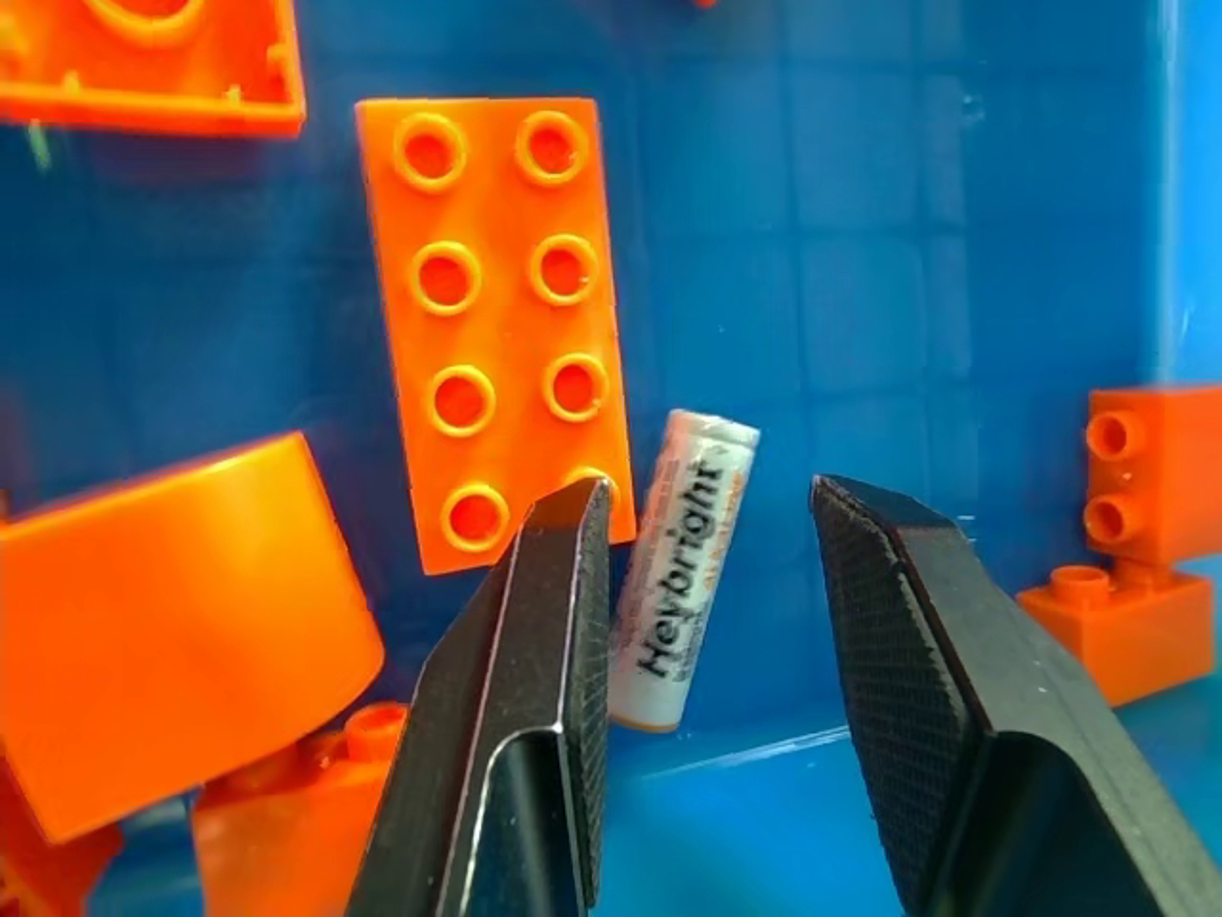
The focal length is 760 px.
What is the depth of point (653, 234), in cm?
11.8
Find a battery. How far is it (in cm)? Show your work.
Location: (701, 469)
Endpoints: (631, 727), (716, 418)
Span in the image = √((716 - 631)² + (727 - 418)²) = 320 px
Actual span ≈ 5.0 cm
Depth = focal length · actual span / span in the image = 760 · 5.0 / 320 = 11.9 cm
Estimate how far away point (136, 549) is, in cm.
7.5
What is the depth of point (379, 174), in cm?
9.1
